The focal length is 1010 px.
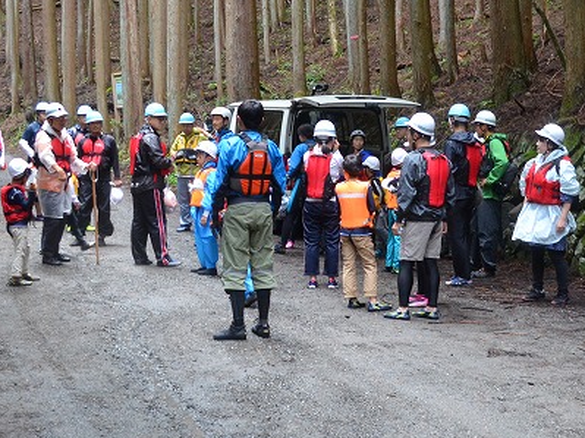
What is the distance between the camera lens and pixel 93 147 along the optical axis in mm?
14540

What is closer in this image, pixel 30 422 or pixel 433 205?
pixel 30 422

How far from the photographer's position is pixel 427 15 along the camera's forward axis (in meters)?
17.8

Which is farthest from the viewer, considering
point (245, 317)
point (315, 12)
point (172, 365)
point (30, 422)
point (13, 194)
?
point (315, 12)

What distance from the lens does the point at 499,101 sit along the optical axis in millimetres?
16304

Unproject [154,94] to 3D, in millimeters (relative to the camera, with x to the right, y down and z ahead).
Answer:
(-3541, -3229, 26175)

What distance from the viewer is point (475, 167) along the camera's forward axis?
12.7 meters

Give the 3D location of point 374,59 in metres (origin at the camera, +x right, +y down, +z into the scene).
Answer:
(2.38, -4.63, 28.84)

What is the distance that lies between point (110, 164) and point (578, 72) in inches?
274

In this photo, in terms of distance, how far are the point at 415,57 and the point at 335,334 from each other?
31.5 feet

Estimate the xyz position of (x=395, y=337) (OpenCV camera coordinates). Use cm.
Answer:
(95, 109, 926)

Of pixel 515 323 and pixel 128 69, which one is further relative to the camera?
pixel 128 69

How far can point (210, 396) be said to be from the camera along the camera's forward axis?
23.5 ft

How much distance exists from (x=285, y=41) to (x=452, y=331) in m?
27.0

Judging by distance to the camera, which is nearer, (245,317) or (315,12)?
(245,317)

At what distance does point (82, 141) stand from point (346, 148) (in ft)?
12.5

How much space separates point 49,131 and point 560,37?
11201mm

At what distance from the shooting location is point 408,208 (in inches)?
402

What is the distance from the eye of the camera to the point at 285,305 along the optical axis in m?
10.9

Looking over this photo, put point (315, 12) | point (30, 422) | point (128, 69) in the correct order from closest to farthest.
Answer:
point (30, 422)
point (128, 69)
point (315, 12)

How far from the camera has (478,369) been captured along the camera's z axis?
8.01 meters

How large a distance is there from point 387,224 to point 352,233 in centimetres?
348

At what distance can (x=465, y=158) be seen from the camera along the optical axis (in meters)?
12.6
